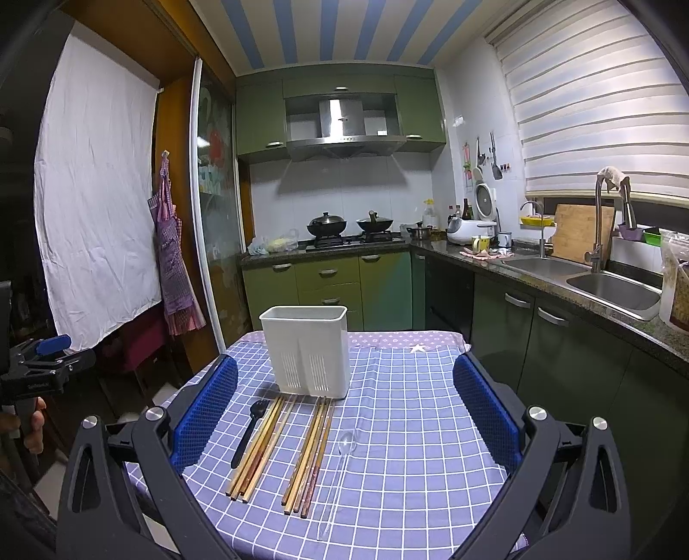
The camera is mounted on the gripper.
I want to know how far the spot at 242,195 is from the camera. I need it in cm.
Measured from the camera, the spot at 242,195 is 205.4 cm away.
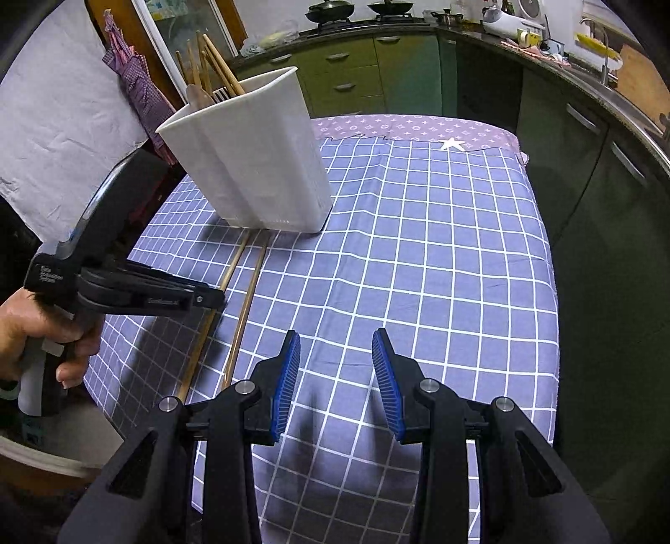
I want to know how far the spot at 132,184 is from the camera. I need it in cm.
Measured from the camera, the spot at 132,184 is 11.4 cm away.
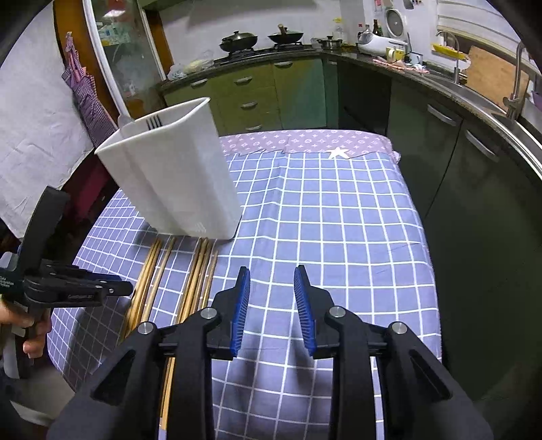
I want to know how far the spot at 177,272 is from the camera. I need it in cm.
Measured from the camera, the spot at 177,272 is 23.6 cm away.
